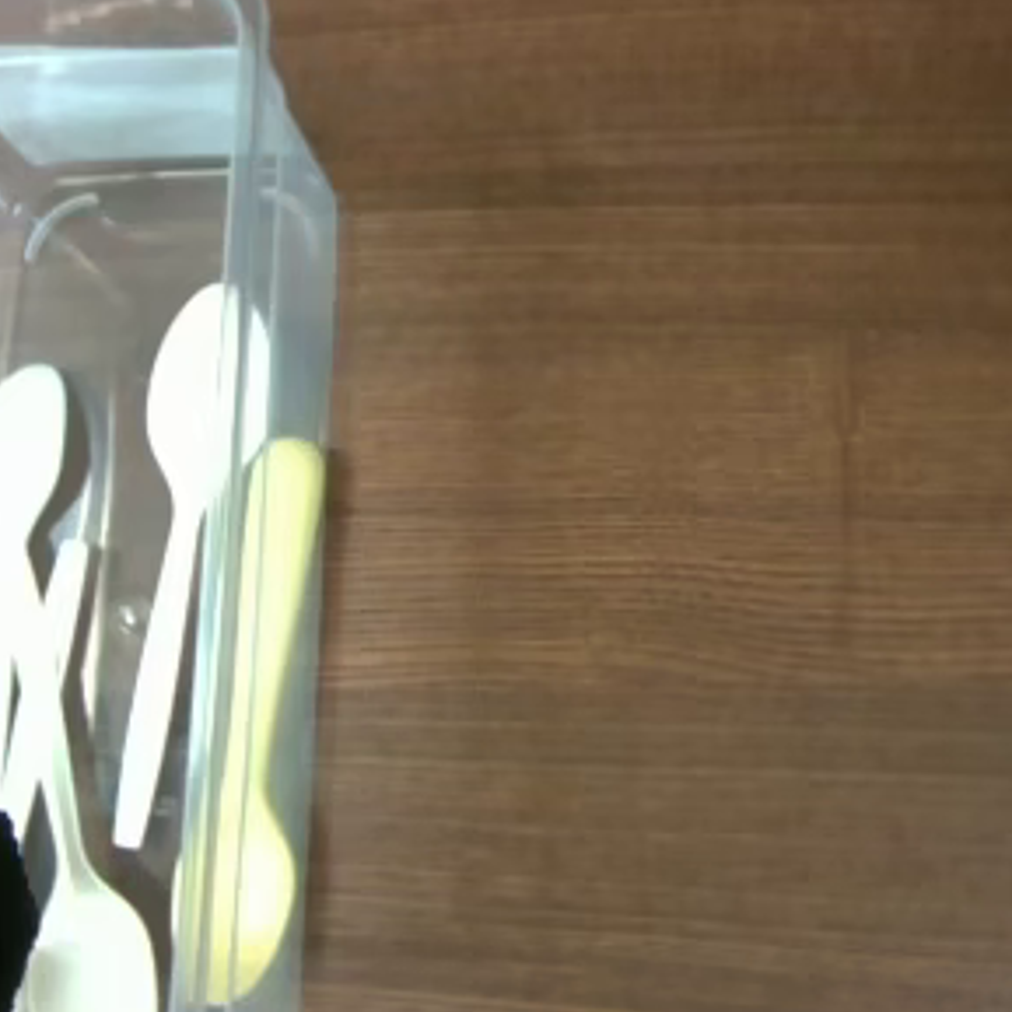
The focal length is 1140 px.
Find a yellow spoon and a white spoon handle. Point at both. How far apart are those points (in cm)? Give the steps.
Yellow spoon: pixel (229, 933), depth ≈ 29.8 cm
White spoon handle: pixel (152, 667), depth ≈ 34.2 cm
Difference in the image plane ≈ 7.2 cm
Depth difference = 34.2 − 29.8 = 4.4 cm
Straight-line distance = √(difference in the image plane² + depth difference²) = √(7.2² + 4.4²) = 8.4 cm
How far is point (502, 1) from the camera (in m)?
0.385
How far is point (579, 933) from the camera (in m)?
0.318
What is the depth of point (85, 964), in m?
0.319
